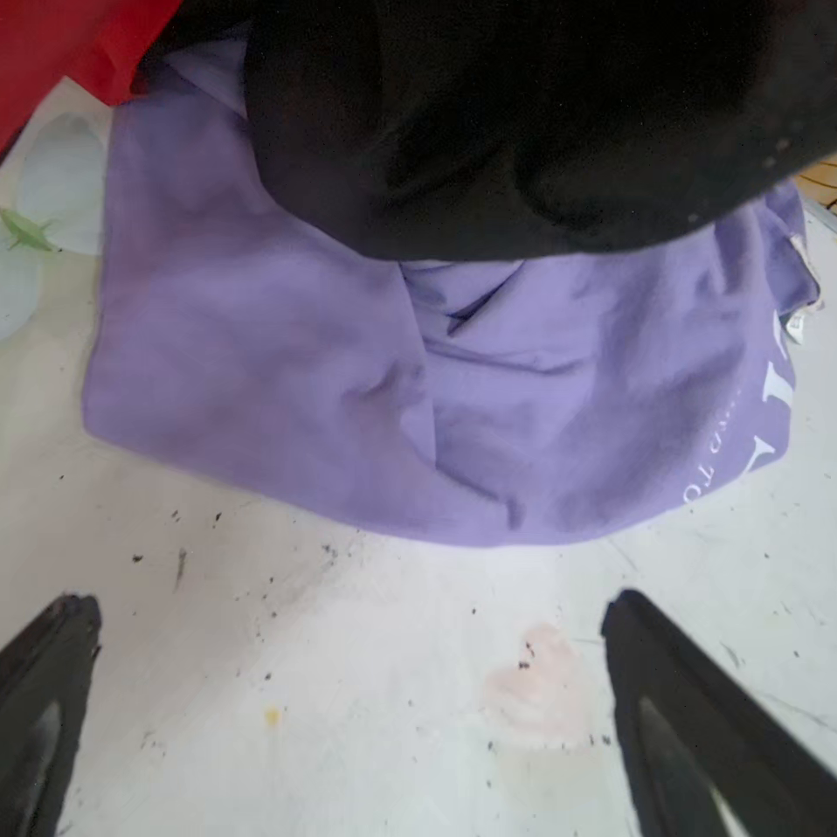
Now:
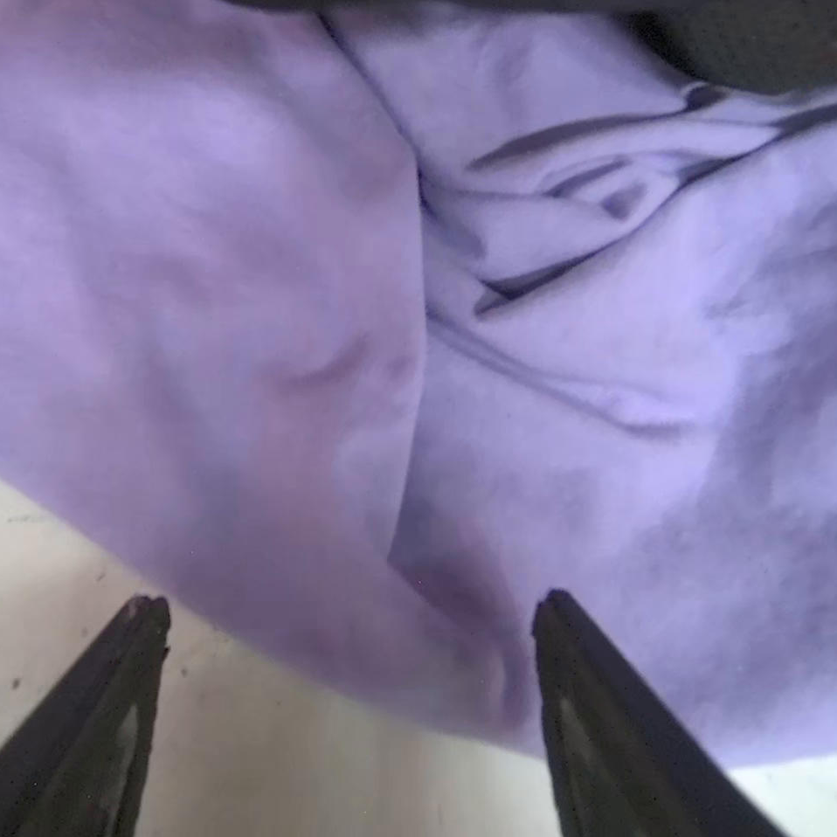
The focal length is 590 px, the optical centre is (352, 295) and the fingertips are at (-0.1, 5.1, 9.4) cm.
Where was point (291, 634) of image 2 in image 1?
[398, 519]
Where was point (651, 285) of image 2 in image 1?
[538, 291]
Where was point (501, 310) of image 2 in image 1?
[461, 328]
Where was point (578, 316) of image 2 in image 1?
[502, 319]
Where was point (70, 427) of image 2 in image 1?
[261, 447]
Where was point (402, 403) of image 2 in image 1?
[423, 390]
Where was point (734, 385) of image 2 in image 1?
[597, 333]
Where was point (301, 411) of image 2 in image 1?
[374, 408]
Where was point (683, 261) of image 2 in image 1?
[553, 273]
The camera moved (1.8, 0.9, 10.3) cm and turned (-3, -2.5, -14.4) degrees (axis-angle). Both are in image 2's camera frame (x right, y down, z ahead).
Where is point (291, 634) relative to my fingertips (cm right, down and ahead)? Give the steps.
Match in image 1: (398, 519)
Lens distortion: small
With the camera's turn undone = (398, 519) rotated by (3, 2.5, 14.4) degrees = (370, 493)
Disparity in y = 493 − 634 = -141 px
Pixels from centre = 493 − 295 = 198 px
Depth = (focal length × move down − pixels from centre × move ahead) ÷ disparity = (590 × 0.9 − 198 × 10.3) ÷ (-141) = (531 − 2039.4) ÷ (-141) = -1508.4 ÷ (-141) = 10.7 cm
Right of the camera ≈ -1.1 cm
Down from the camera ≈ 5.7 cm
Offset = (right, down, depth) − fingertips = (-1.1, 5.7, 10.7) − (-0.1, 5.1, 9.4) = (-1.0, 0.6, 1.3) cm
Between the fingers? maybe
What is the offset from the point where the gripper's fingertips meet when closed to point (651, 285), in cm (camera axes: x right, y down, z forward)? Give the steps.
Match in image 1: (538, 291)
Lens distortion: small
With the camera's turn undone = (538, 291) rotated by (3, 2.5, 14.4) degrees = (565, 310)
Disparity in x = 565 − 651 = -86 px
Pixels from centre = 565 − 352 = 213 px
Depth = (focal length × move right − pixels from centre × move ahead) ÷ disparity = (590 × 1.8 − 213 × 10.3) ÷ (-86) = (1062 − 2193.9) ÷ (-86) = -1131.9 ÷ (-86) = 13.2 cm
Right of the camera = (x − centre x) × depth ÷ focal length = (651 − 352) × 13.2 ÷ 590 = 6.7 cm
Down from the camera = (y − centre y) × depth ÷ focal length = (285 − 295) × 13.2 ÷ 590 = -0.2 cm
Offset = (right, down, depth) − fingertips = (6.7, -0.2, 13.2) − (-0.1, 5.1, 9.4) = (6.8, -5.3, 3.8) cm
Between the fingers? no
